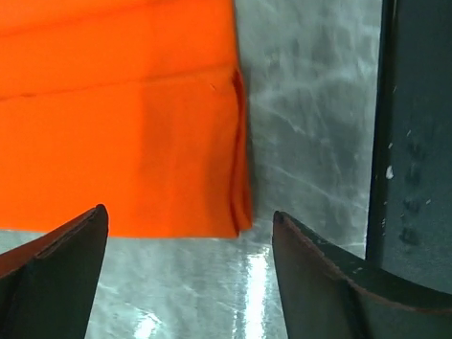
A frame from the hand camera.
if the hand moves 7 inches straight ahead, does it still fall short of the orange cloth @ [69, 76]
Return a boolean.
false

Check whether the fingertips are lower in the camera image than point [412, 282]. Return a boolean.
false

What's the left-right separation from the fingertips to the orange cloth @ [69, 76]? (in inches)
left: 4

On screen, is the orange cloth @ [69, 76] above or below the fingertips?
above

